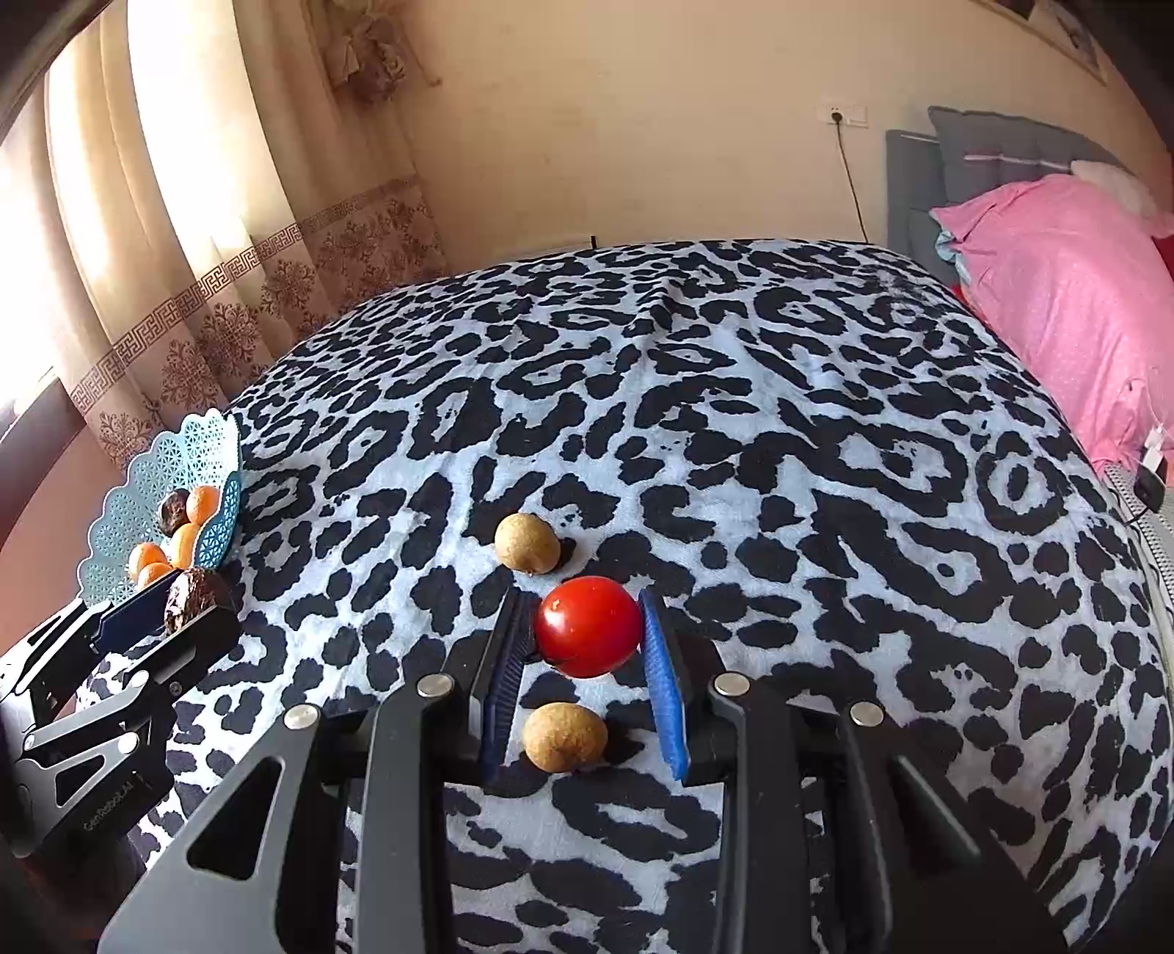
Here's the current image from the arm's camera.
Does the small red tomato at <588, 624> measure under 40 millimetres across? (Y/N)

Y

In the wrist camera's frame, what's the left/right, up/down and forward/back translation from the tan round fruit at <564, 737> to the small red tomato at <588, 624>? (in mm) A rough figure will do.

right by 7, up by 47, back by 23

